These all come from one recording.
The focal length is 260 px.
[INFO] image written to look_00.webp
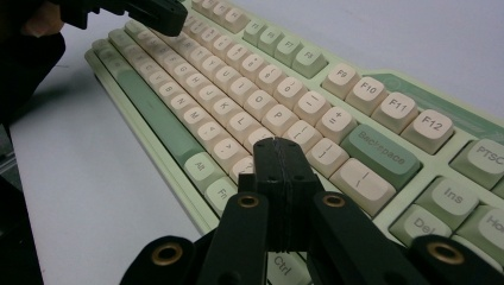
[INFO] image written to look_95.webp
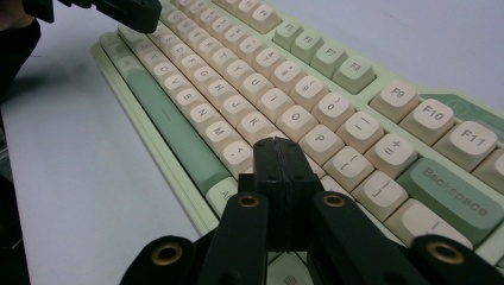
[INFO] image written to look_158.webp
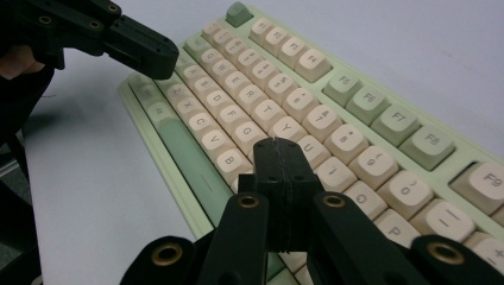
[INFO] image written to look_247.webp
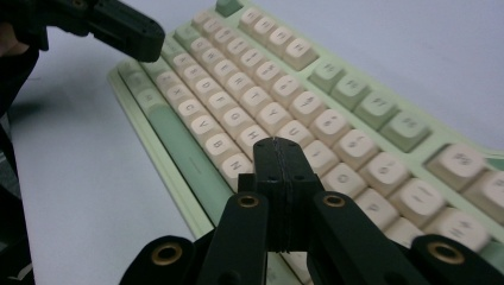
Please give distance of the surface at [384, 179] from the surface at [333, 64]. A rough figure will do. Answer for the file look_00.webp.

3 inches

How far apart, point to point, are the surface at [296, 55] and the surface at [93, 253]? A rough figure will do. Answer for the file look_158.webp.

7 inches

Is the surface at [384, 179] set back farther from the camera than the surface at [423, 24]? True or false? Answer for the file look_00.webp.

false

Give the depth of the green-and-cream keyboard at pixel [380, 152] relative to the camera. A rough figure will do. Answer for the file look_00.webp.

5 inches

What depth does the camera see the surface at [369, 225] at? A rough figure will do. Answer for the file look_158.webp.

2 inches

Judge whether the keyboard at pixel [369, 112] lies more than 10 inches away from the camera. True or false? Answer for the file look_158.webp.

false

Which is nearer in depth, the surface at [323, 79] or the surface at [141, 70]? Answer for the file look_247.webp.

the surface at [323, 79]

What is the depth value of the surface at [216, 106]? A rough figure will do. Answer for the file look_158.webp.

7 inches

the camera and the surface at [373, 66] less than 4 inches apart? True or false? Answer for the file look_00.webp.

false

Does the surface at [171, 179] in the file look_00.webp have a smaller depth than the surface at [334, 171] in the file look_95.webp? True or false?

false

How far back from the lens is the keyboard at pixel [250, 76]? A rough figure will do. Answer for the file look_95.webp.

7 inches

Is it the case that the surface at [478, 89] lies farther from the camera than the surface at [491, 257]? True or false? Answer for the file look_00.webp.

true

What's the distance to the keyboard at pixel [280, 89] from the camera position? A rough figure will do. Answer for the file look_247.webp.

6 inches

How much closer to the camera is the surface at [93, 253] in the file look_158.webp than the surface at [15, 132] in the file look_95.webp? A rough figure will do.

2 inches

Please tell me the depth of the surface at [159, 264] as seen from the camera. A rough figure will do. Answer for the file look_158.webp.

2 inches

